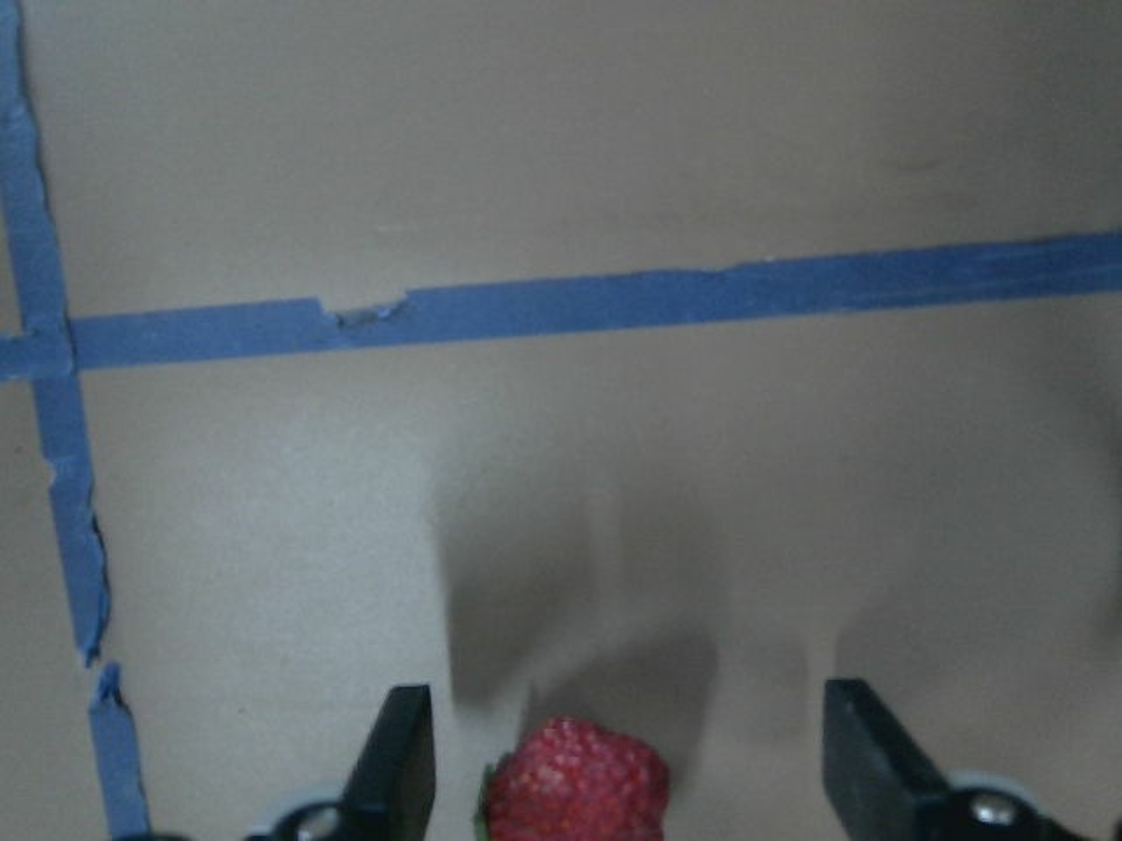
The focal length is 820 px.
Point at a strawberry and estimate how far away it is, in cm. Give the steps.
Location: (579, 780)
Edge pixels: (489, 778), (668, 778)
Apparent span = 668 - 489 = 179 px
True span ≈ 3.1 cm
Depth = focal length × true span / apparent span = 820 × 3.1 / 179 = 14.2 cm
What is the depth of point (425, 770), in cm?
14.6
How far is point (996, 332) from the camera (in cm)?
14.0
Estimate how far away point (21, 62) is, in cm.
14.7
